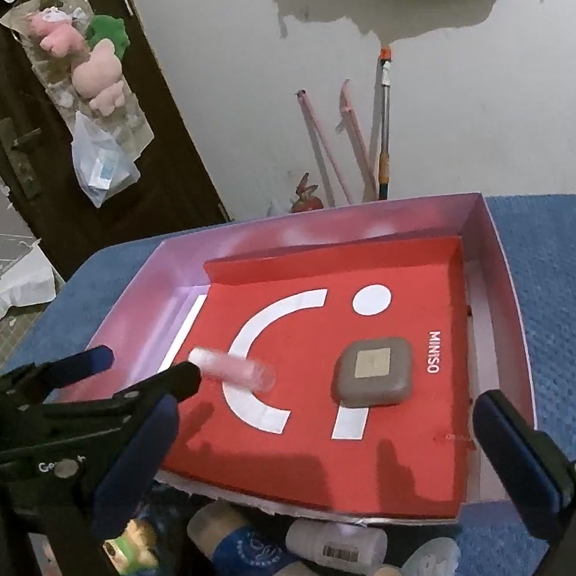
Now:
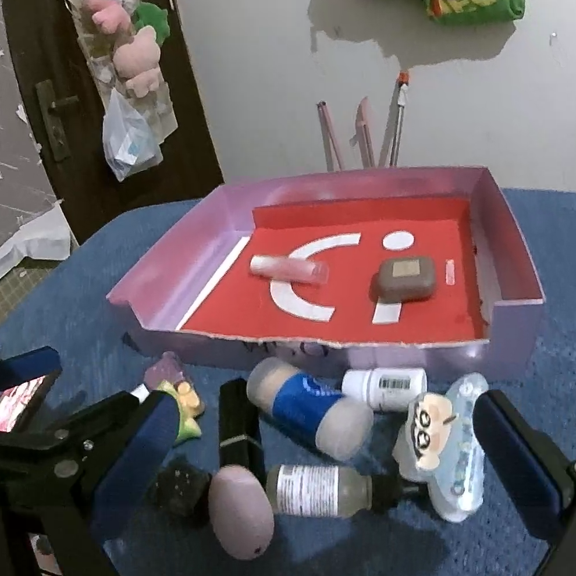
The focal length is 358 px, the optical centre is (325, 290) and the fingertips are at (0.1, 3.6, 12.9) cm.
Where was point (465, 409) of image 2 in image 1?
out of view
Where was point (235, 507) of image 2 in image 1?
out of view
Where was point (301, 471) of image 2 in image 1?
out of view
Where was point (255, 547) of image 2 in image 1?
out of view
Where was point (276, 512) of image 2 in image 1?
out of view
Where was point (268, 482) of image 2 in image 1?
out of view
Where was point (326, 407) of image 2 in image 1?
out of view
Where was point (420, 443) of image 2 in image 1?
out of view
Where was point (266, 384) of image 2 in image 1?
[206, 535]
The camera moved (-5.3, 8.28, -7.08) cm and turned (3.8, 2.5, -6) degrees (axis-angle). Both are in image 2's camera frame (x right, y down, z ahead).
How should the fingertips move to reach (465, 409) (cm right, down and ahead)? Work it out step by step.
In image 1: out of view, so can't triangulate
Depth ≈ 17.5 cm
Right of the camera ≈ 7.6 cm
Down from the camera ≈ 6.4 cm
From the fingertips = (right, down, depth) − fingertips = (7.6, 6.4, 17.5) − (0.1, 3.6, 12.9) = (7.5, 2.8, 4.6) cm
Would closing now pinch that exact spot? no
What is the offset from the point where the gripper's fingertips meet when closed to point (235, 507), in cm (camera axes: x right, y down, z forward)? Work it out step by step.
In image 1: out of view, so can't triangulate
Depth ≈ 14.6 cm
Right of the camera ≈ -4.3 cm
Down from the camera ≈ 10.5 cm
From the fingertips = (right, down, depth) − fingertips = (-4.3, 10.5, 14.6) − (0.1, 3.6, 12.9) = (-4.4, 6.9, 1.7) cm
Would closing now pinch that exact spot? no
